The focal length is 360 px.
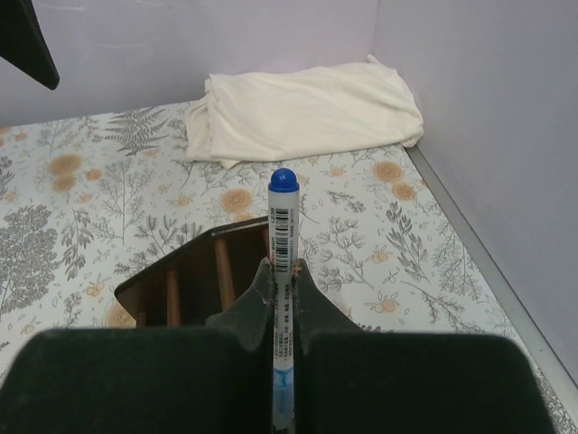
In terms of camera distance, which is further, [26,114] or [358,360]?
[26,114]

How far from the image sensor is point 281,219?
0.134 metres

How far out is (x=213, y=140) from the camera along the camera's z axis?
0.489 m

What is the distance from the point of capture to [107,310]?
1.170 ft

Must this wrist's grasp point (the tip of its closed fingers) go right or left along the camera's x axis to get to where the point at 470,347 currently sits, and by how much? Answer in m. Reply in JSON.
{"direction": "right", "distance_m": 0.019}

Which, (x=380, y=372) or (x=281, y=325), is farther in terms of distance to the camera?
(x=281, y=325)

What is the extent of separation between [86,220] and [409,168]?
41.9 centimetres

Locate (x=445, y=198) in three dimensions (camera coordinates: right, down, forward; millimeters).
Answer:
(202, -29, 456)

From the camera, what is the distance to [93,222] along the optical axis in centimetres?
43.2

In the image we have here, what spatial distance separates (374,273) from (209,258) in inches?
7.57

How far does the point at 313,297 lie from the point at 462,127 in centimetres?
40.0

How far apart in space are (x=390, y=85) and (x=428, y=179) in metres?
0.160

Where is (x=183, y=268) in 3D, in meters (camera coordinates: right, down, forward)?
(-0.077, 0.034, 0.257)

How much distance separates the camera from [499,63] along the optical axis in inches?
13.83

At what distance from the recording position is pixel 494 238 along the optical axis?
396mm

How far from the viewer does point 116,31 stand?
21.04 inches

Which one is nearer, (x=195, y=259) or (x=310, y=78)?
(x=195, y=259)

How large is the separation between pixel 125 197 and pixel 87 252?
88 millimetres

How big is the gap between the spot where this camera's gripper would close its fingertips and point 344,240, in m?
0.260

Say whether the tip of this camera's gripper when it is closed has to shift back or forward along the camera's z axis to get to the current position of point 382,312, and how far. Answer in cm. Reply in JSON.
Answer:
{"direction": "forward", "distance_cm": 19.7}

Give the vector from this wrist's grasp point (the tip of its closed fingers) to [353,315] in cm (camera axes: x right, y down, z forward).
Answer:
(6.4, 7.2, 19.6)

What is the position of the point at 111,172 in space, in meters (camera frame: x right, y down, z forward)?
(-0.246, -0.067, 0.488)

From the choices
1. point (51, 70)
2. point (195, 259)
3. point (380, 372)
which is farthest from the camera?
point (51, 70)

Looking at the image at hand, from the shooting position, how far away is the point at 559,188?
30.7 centimetres

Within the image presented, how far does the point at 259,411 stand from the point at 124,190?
460 millimetres

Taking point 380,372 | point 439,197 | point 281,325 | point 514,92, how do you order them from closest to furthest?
point 380,372, point 281,325, point 514,92, point 439,197

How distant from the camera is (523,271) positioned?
360 mm
